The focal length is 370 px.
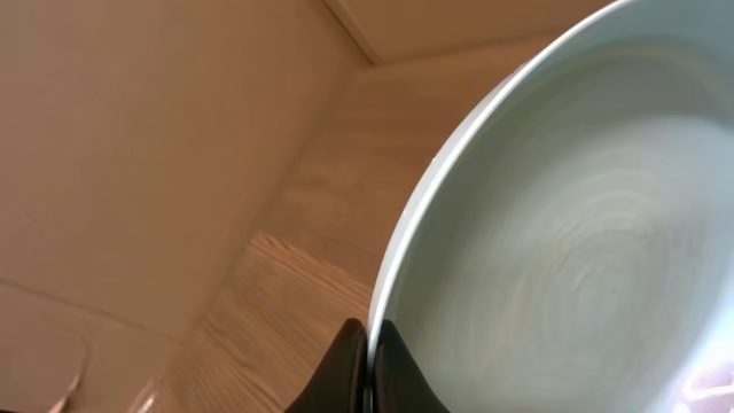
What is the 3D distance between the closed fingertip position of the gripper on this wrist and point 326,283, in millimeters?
394

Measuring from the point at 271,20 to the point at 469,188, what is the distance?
0.645 m

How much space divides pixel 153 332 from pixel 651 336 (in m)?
0.661

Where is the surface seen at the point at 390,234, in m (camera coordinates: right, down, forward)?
(0.027, 0.032, 0.455)

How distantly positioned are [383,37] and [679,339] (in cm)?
60.3

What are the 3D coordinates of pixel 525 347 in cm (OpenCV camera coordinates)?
(5.7, 5.0, 13.4)

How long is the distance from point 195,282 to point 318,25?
51.4 centimetres

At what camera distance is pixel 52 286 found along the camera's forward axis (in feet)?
1.660

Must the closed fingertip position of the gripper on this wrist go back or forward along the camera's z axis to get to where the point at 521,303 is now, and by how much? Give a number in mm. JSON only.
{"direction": "forward", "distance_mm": 36}

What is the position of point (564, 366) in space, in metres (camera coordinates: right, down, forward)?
(0.076, 0.062, 0.144)

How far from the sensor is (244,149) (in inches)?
25.38

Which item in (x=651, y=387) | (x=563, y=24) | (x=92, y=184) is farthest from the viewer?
(x=92, y=184)

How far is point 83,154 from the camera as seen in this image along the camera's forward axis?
0.502m

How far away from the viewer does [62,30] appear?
1.530 ft

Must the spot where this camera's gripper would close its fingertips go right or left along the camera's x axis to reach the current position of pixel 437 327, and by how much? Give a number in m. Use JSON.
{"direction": "right", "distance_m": 0.023}

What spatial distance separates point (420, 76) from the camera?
1.956 feet

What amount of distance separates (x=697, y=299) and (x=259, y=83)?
63.8cm

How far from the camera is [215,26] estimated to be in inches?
22.77

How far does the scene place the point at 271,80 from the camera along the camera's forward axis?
0.654 meters

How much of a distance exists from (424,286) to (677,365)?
0.134m

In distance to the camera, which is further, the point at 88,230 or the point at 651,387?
the point at 88,230

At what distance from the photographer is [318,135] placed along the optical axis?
71.5 cm

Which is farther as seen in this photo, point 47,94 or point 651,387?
point 47,94

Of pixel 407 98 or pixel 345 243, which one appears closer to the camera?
pixel 345 243

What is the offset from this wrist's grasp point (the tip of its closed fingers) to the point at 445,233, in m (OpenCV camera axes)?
(0.024, -0.026, 0.017)

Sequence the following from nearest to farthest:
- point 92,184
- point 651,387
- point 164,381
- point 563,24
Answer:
1. point 651,387
2. point 563,24
3. point 92,184
4. point 164,381

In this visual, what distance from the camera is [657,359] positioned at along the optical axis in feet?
0.524
